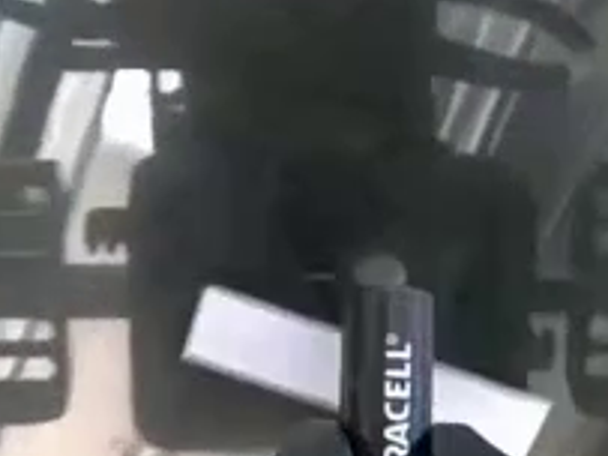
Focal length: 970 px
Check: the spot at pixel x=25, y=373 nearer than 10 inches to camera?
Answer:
yes
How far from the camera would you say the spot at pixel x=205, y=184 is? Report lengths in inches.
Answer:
4.5 inches
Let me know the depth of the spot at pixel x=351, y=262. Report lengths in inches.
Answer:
4.6 inches
